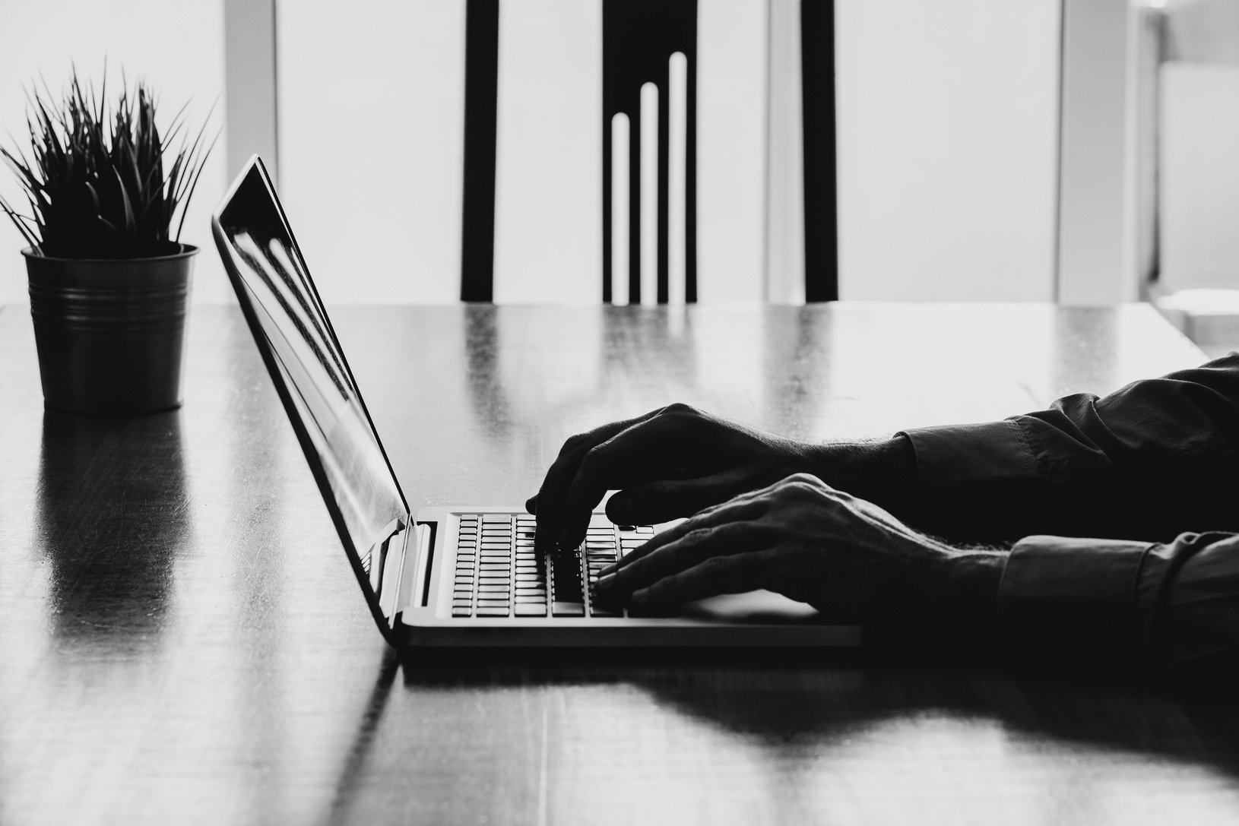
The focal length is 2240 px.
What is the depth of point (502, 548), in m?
1.178
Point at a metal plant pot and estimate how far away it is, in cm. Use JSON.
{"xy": [110, 330], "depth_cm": 148.1}
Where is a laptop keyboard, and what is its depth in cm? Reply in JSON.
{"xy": [529, 571], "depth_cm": 113.9}
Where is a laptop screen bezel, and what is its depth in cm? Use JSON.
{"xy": [285, 389], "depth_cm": 99.1}
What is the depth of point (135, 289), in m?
1.480
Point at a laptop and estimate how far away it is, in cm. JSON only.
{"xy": [444, 541], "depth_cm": 118.5}
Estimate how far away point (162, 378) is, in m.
1.519
